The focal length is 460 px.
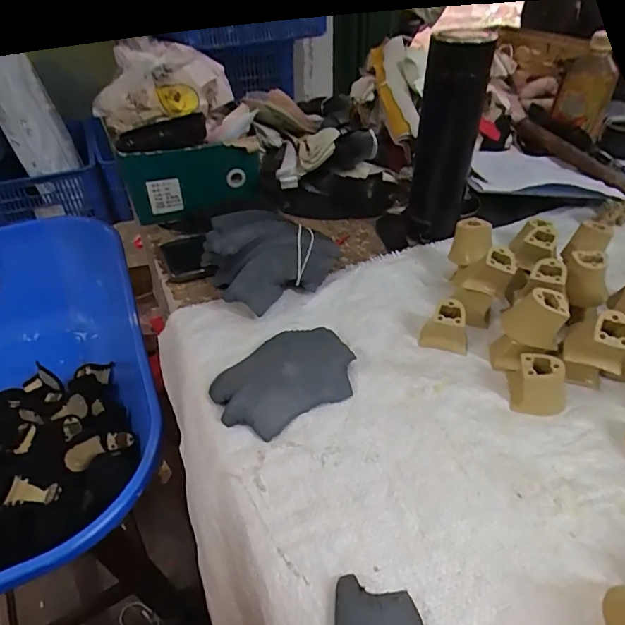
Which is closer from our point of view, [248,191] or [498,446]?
[498,446]

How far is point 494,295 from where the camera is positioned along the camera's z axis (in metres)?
0.458

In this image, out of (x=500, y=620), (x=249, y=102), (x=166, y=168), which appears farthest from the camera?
(x=249, y=102)

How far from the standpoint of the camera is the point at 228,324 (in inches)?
18.17

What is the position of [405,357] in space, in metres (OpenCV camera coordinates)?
(0.087, 0.043, 0.434)

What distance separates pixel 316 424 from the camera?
0.372m

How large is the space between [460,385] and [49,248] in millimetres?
735

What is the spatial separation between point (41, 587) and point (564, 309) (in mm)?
1054

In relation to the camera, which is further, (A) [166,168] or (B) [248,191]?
(B) [248,191]

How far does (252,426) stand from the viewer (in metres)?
0.366

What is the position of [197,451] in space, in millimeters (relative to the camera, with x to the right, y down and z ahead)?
(-92, 112, 374)

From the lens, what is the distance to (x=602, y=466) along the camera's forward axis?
0.344 metres

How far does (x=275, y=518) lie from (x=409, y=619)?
0.330 ft

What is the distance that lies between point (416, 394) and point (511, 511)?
0.114 m

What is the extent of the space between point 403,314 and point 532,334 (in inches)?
4.97

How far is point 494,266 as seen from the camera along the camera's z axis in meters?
0.439

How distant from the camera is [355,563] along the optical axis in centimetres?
29.2

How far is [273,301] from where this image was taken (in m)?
0.483

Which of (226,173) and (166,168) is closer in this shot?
(166,168)

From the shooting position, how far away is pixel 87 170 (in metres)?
1.679

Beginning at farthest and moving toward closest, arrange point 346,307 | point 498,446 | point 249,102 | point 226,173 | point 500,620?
point 249,102, point 226,173, point 346,307, point 498,446, point 500,620

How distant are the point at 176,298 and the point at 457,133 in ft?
1.209

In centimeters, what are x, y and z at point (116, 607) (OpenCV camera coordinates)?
(-32.9, 49.3, 77.7)
